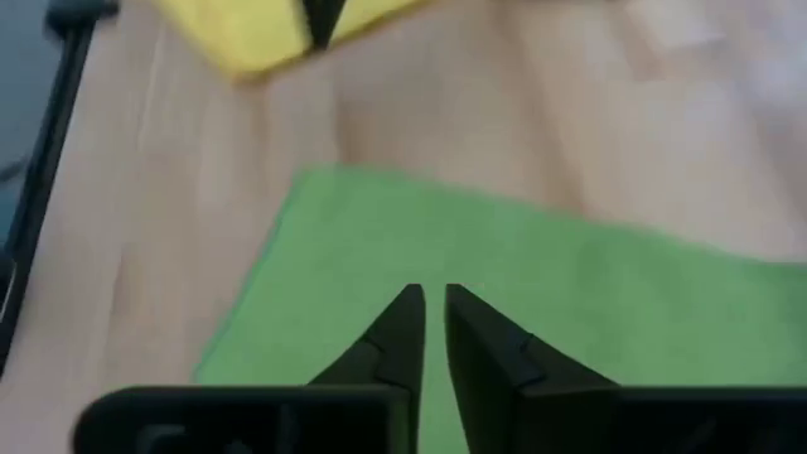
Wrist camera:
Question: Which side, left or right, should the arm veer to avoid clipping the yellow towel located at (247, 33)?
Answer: Right

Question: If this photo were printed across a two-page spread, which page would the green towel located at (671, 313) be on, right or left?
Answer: Right

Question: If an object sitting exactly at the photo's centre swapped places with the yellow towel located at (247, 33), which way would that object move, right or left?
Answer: Left

